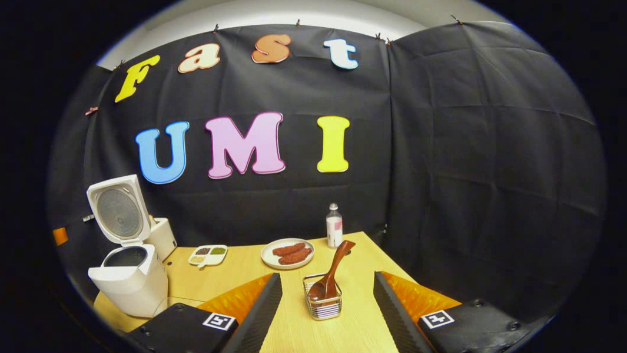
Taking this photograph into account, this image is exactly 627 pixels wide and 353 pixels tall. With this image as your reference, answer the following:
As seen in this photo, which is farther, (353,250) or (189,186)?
(189,186)

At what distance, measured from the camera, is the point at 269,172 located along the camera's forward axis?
2.810 feet

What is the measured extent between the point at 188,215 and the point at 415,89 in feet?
4.582

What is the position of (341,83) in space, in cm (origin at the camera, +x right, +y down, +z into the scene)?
(14.3, -57.7, 91.5)

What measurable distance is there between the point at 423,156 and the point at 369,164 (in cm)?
29.9

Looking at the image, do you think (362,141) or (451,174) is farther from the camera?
(362,141)

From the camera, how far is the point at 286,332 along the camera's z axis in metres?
0.278

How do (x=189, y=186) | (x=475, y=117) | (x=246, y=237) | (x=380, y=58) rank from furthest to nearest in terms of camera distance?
(x=380, y=58) → (x=246, y=237) → (x=189, y=186) → (x=475, y=117)

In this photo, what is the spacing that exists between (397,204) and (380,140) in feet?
1.430

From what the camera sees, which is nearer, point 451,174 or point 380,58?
point 451,174

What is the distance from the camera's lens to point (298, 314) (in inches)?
13.50

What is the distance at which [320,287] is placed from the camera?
35.6 centimetres

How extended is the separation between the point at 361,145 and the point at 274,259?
2.487 ft

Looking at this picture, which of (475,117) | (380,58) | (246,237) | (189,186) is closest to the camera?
(475,117)

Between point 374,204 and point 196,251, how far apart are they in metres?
0.968

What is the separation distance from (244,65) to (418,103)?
0.932 meters

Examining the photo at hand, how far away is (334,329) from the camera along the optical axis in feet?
0.938

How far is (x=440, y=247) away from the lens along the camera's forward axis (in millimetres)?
733

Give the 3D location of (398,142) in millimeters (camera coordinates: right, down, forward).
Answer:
(483, -232, 1002)

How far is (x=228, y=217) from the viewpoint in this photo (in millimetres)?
820

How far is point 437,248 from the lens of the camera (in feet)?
2.460

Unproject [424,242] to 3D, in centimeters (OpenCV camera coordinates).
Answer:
(59.0, 39.2, 83.0)

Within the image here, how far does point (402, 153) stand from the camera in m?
0.980
